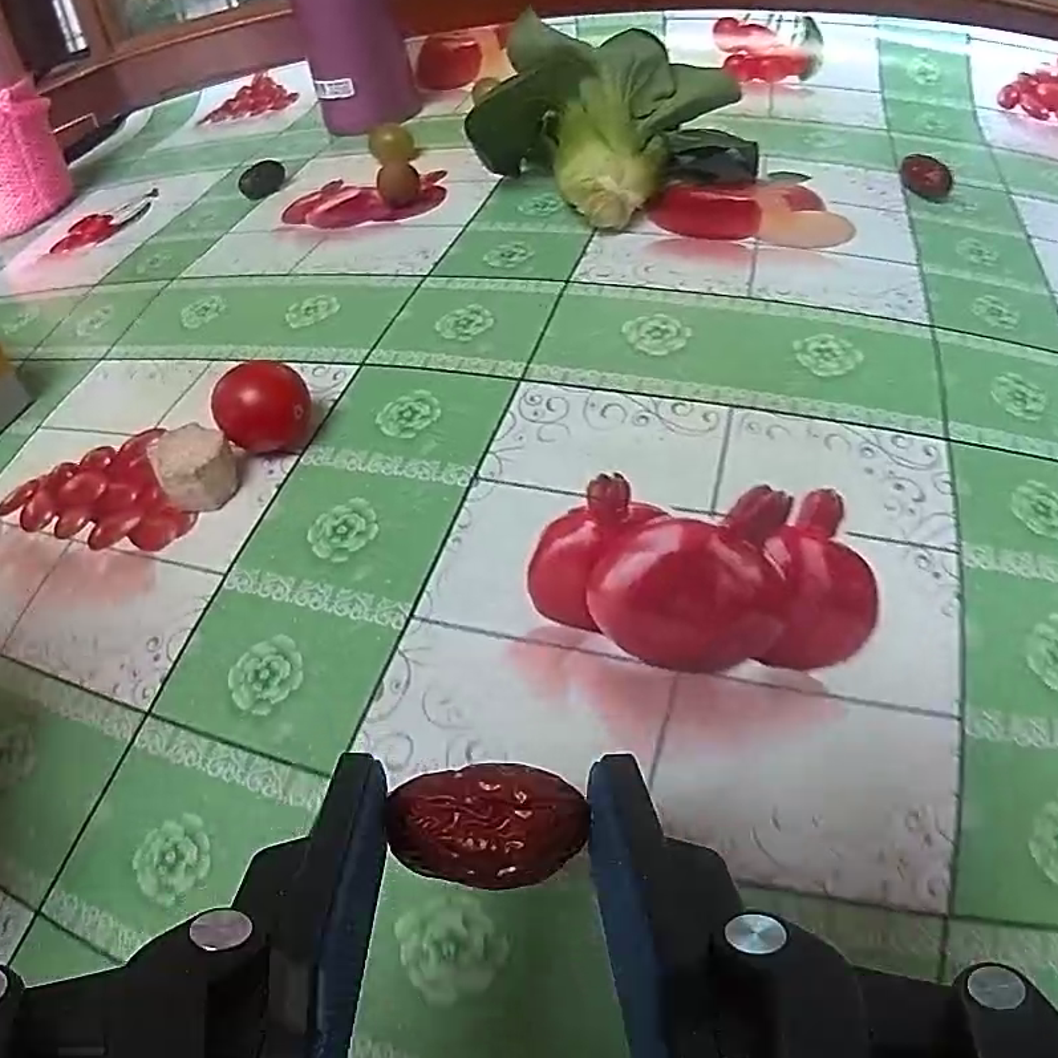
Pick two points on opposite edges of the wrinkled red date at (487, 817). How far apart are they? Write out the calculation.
Physical size ≈ 1.9 cm
Edge pixels: (487, 763), (487, 890)
Size in the image = 890 − 763 = 127 px
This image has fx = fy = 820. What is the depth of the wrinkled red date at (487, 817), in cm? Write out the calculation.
Depth = focal length × physical size ÷ size in the image = 820 × 1.9 ÷ 127 = 12.3 cm
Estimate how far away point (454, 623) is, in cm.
20.1
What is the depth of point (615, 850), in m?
0.097
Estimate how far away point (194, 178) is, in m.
0.464
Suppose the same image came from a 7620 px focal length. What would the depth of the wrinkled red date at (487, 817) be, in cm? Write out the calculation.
Depth = focal length × physical size ÷ size in the image = 7620 × 1.9 ÷ 127 = 114.0 cm
